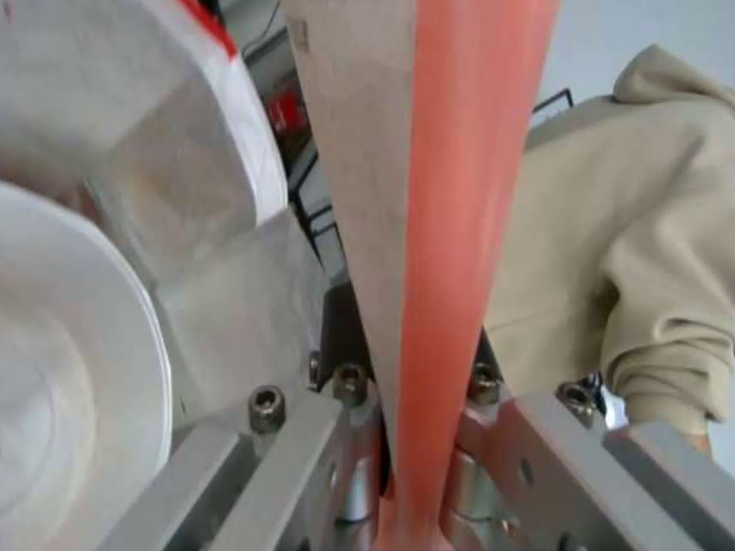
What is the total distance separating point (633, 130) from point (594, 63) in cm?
205.5

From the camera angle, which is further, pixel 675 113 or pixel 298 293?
pixel 675 113

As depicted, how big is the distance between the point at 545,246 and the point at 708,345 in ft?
0.79

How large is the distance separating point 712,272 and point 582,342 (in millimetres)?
195

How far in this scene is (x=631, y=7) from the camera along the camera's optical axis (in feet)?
7.77

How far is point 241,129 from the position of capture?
298mm

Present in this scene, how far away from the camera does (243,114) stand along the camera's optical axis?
301 millimetres

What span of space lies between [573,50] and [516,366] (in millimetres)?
2177

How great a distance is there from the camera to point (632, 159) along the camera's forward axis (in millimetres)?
680

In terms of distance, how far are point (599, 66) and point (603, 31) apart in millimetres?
145

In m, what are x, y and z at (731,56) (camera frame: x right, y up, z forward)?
(1.959, 0.885, 2.319)

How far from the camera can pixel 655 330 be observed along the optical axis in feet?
1.95

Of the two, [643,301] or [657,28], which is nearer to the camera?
[643,301]

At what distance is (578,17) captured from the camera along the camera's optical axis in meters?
2.41

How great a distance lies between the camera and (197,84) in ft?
0.91

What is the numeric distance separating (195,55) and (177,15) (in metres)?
0.02

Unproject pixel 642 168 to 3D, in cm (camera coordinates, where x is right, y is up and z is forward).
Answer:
(43.2, 12.6, 67.3)

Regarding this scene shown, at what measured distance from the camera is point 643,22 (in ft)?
7.78

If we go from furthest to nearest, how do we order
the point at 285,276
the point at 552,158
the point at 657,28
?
the point at 657,28 → the point at 552,158 → the point at 285,276

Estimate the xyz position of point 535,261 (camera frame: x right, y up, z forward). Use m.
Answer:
(0.286, 0.018, 0.727)

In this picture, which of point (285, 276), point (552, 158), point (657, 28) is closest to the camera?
point (285, 276)

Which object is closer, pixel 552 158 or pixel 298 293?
pixel 298 293

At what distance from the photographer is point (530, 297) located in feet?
2.41
